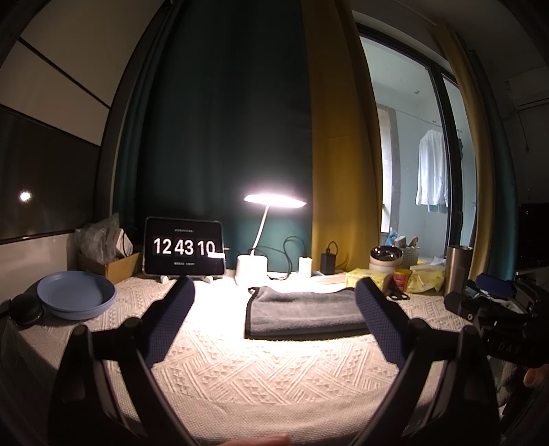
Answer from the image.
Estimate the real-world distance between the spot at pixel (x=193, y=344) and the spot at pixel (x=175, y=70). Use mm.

I'd say 840 millimeters.

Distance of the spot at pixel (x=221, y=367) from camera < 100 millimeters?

No

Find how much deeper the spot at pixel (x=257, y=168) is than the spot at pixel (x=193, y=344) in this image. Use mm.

Estimated 386 millimeters.

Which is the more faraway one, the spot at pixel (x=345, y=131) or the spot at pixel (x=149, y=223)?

The spot at pixel (x=345, y=131), I'd say.

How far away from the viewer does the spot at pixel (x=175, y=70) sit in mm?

565 millimeters from the camera.

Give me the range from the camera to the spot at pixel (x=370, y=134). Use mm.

The depth is 662 millimeters.

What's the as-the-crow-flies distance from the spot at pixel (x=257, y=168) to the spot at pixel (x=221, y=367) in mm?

Roughly 568 millimeters.

